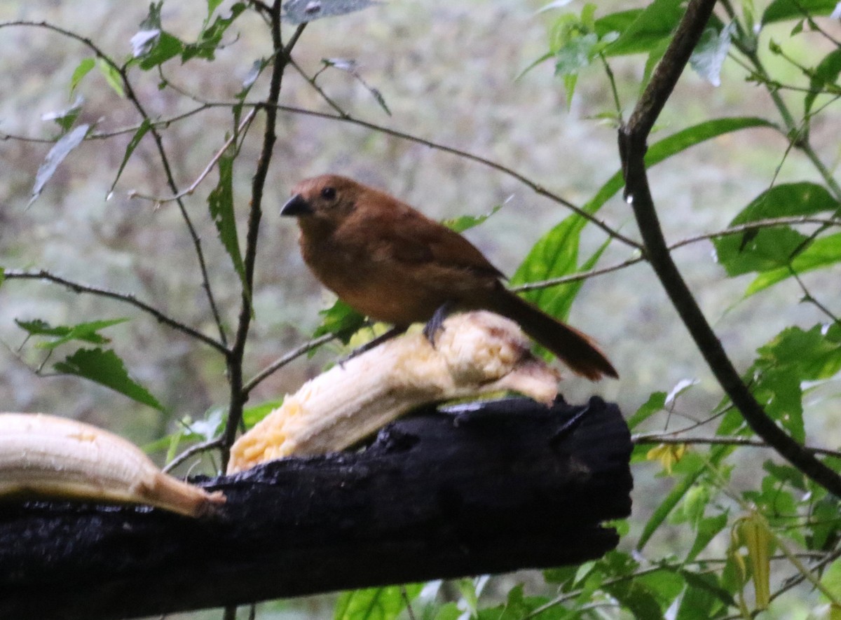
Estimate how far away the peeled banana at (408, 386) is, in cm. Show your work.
Endpoints: (229, 452), (560, 377)
Physical size ≈ 14.3 cm
Size in the image = sqrt((560 - 229)^2 + (452 - 377)^2) = 339 px
Focal length ≈ 10410 px
Distance from the camera = focal length * physical size / size in the image = 10410 * 14.3 / 339 = 439.1 cm
